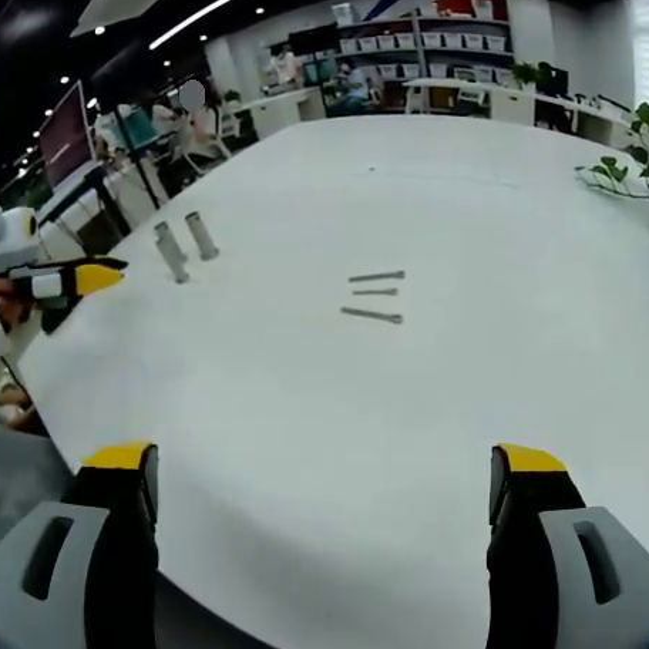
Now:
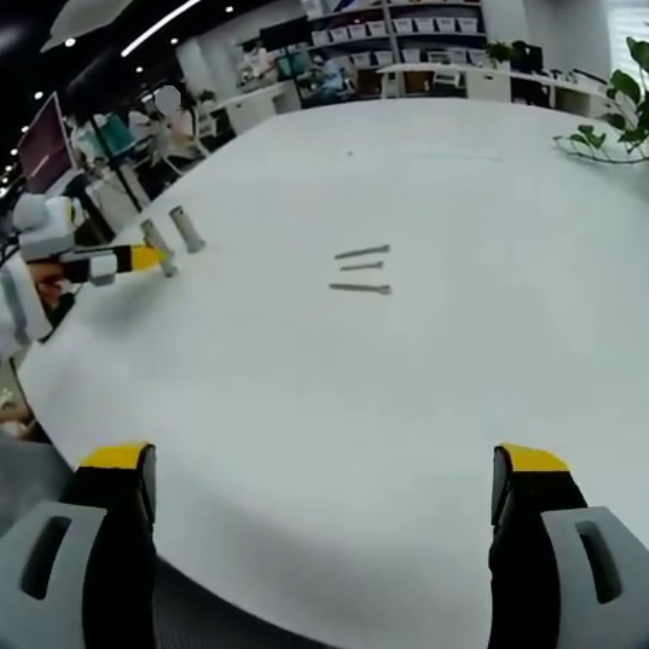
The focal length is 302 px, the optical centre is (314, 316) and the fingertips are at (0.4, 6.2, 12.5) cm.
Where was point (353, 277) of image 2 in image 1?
[366, 302]
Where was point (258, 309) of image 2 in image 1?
[268, 324]
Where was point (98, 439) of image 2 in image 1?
[101, 439]
